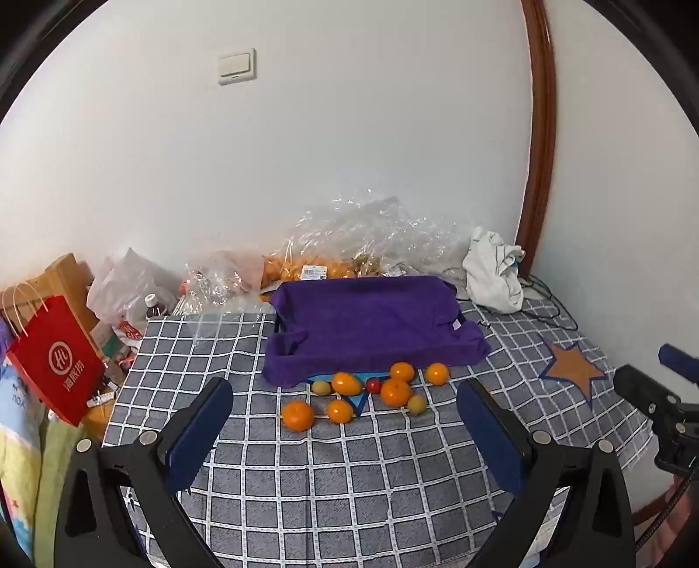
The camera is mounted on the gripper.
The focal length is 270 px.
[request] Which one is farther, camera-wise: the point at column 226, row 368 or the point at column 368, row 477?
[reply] point at column 226, row 368
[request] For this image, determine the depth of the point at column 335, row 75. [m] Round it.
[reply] 0.44
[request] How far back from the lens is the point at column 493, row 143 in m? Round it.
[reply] 0.55
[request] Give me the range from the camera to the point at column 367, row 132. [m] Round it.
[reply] 0.53
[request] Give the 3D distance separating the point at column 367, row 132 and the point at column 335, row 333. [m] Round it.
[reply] 0.45
